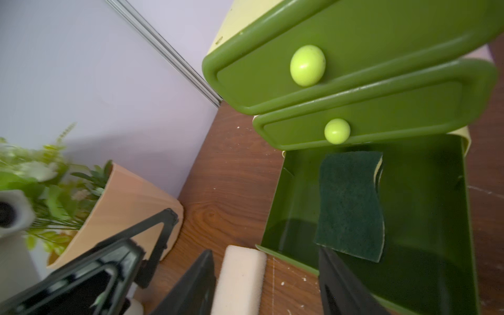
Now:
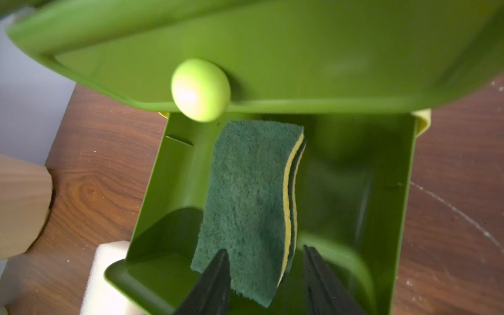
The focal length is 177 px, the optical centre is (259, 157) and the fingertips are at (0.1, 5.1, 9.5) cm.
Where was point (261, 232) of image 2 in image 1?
[364, 214]
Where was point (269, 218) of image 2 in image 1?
[368, 205]
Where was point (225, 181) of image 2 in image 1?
[332, 187]
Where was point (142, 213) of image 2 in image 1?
[269, 216]
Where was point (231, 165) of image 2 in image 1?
[335, 178]
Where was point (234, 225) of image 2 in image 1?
[343, 212]
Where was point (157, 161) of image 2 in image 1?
[278, 183]
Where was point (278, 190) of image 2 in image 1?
[372, 188]
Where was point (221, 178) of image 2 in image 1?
[328, 186]
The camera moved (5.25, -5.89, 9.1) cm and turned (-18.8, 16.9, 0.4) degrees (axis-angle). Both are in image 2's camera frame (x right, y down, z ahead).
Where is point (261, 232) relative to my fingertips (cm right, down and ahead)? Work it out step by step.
Same point in image 1: (364, 214)
Lens distortion: small
Without the rotation = (364, 214) rotated by (18.8, -16.9, -0.4) degrees = (299, 150)
Shift in y = 150 - 232 = -82 px
Pixels from centre = 150 - 157 = -7 px
Depth = (focal length * move down - pixels from centre * move ahead) / shift = (177 * (-5.89) - (-7) * 9.1) / (-82) = (-1042.53 - (-63.7)) / (-82) = -978.83 / (-82) = 11.9 cm
Right of the camera: about 0.2 cm
Down from the camera: about 4.7 cm
Offset = (right, down, depth) - fingertips = (0.2, 4.7, 11.9) - (0.1, 5.1, 9.5) = (0.1, -0.4, 2.4) cm
Is that point where the fingertips would close? no
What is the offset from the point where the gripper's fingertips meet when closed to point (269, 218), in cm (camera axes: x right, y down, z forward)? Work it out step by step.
Same point in image 1: (368, 205)
Lens distortion: small
Without the rotation = (368, 205) rotated by (18.8, -16.9, -0.4) degrees = (303, 143)
Shift in y = 143 - 218 = -75 px
Pixels from centre = 143 - 157 = -14 px
Depth = (focal length * move down - pixels from centre * move ahead) / shift = (177 * (-5.89) - (-14) * 9.1) / (-75) = (-1042.53 - (-127.4)) / (-75) = -915.13 / (-75) = 12.2 cm
Right of the camera: about 0.7 cm
Down from the camera: about 3.9 cm
Offset = (right, down, depth) - fingertips = (0.7, 3.9, 12.2) - (0.1, 5.1, 9.5) = (0.6, -1.2, 2.7) cm
Is that point where the fingertips would close? no
